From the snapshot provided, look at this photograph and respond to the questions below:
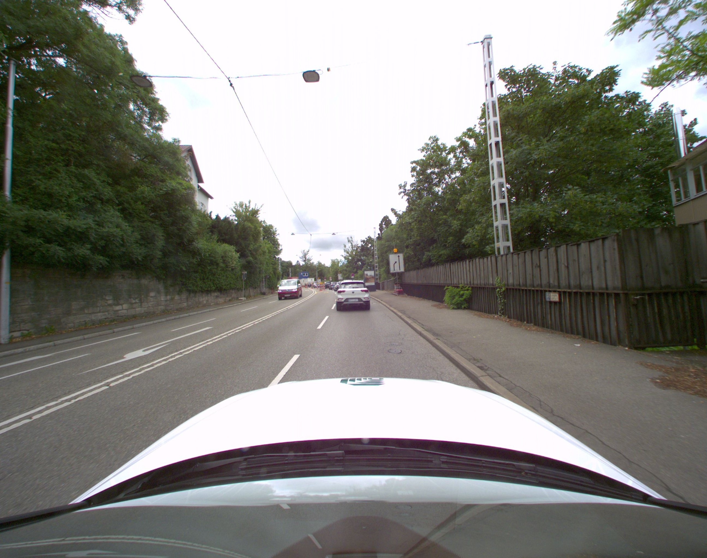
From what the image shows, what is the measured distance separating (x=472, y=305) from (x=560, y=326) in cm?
445

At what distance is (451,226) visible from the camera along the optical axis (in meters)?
17.4

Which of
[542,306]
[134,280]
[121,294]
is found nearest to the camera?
[542,306]

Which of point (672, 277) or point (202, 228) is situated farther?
point (202, 228)

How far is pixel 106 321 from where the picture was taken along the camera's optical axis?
39.2 feet

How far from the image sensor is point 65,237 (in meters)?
9.62

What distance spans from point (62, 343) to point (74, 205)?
5156 millimetres

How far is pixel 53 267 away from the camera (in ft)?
33.4

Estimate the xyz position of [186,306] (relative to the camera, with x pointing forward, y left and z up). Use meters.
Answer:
(18.06, 11.73, -1.97)

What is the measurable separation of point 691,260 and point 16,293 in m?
17.8

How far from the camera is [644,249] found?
4564 millimetres

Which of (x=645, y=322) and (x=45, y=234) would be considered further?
(x=45, y=234)

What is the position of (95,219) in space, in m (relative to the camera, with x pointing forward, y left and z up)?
(11.00, 10.94, 2.37)

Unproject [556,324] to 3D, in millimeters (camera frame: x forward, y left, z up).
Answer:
(5971, -4478, -1047)

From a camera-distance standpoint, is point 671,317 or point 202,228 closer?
point 671,317

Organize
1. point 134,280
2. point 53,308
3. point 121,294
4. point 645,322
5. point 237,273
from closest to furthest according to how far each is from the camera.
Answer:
point 645,322 < point 53,308 < point 121,294 < point 134,280 < point 237,273

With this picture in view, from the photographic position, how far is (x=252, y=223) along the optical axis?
3193 centimetres

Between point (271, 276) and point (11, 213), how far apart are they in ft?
115

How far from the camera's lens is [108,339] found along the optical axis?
861cm

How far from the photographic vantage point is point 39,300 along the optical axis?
31.4 ft

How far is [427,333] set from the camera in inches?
262

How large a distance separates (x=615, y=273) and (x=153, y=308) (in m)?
19.2

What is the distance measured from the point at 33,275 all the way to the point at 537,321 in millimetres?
16006
